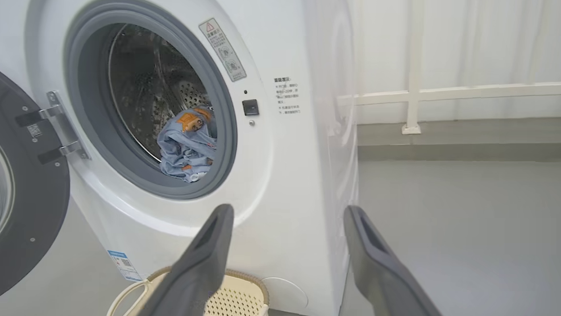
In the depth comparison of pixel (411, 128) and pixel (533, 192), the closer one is pixel (533, 192).
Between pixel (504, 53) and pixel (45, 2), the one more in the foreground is pixel (45, 2).
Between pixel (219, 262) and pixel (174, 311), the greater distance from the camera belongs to pixel (219, 262).
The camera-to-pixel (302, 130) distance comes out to 15.1 inches.
